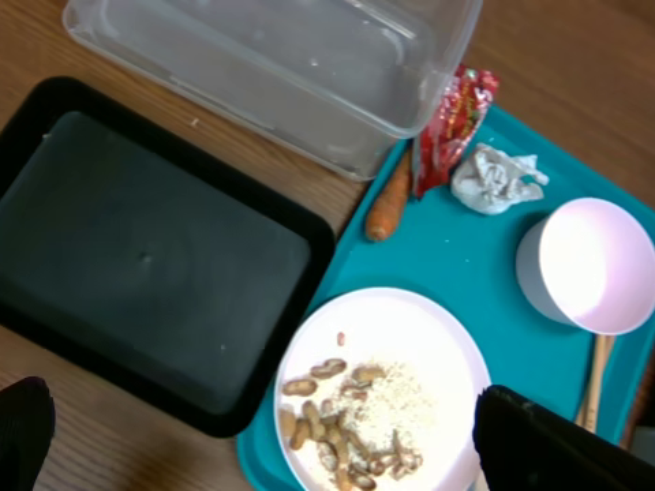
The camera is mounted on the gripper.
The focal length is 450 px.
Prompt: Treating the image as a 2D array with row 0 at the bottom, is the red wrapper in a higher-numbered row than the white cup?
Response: yes

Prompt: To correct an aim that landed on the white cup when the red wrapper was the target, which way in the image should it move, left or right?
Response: left

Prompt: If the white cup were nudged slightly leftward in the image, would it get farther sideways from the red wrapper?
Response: no

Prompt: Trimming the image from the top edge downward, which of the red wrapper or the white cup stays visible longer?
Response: the white cup

